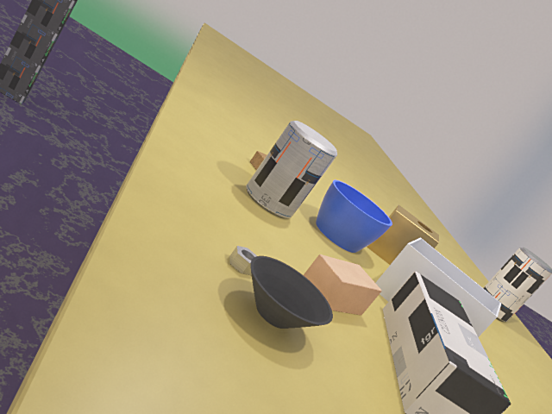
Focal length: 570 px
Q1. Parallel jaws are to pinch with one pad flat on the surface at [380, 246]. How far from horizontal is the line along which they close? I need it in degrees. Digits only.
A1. 0

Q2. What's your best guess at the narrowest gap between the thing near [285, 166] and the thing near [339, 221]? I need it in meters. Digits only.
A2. 0.037

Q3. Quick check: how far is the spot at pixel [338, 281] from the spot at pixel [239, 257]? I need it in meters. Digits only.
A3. 0.107

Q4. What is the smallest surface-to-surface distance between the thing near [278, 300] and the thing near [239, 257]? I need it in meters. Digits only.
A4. 0.019

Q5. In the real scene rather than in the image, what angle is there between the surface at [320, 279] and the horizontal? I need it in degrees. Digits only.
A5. 90

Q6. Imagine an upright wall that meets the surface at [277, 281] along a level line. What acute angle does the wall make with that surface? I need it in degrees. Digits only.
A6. 41

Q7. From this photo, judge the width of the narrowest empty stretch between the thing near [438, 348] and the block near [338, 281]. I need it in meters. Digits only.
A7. 0.035

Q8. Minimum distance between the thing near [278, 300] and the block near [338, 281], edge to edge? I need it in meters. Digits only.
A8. 0.046

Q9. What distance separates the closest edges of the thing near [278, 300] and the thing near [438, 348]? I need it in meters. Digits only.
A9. 0.098

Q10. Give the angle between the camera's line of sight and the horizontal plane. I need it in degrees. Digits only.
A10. 17

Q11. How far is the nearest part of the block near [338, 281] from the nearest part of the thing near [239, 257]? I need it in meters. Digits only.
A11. 0.069

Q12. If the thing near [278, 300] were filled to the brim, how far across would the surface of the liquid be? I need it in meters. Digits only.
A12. 0.081

